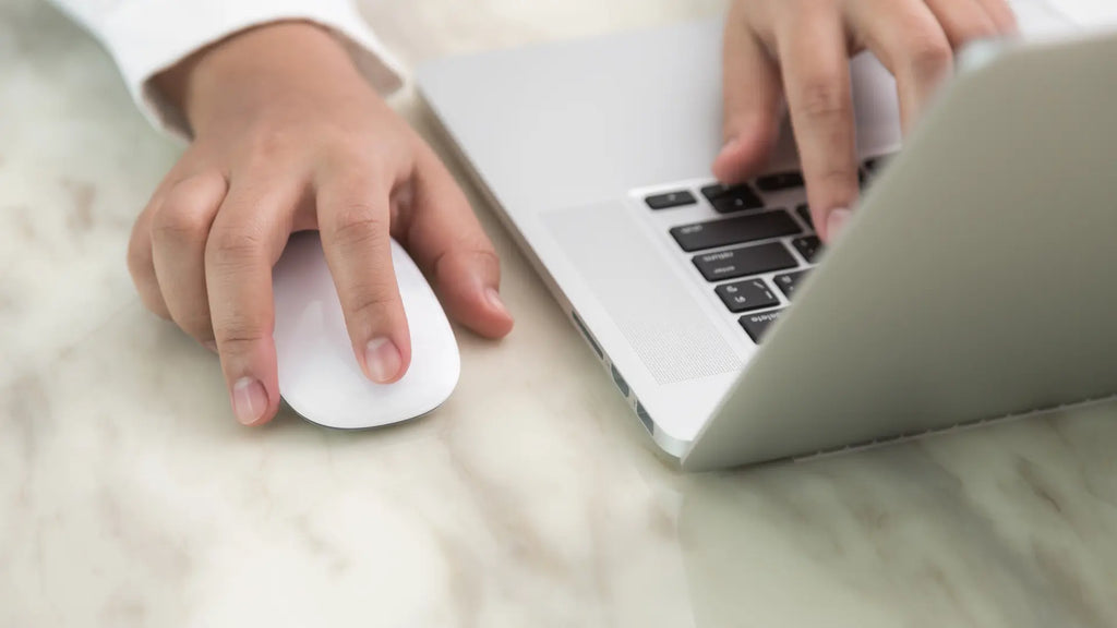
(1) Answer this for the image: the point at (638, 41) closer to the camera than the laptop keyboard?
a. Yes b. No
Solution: b.
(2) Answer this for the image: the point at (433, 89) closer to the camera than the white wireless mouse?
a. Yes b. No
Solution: b.
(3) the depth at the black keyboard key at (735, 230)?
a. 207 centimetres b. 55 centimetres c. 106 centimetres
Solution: b.
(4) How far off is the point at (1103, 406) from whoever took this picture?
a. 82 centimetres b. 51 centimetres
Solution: b.
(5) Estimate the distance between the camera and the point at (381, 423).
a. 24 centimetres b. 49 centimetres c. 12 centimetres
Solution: b.
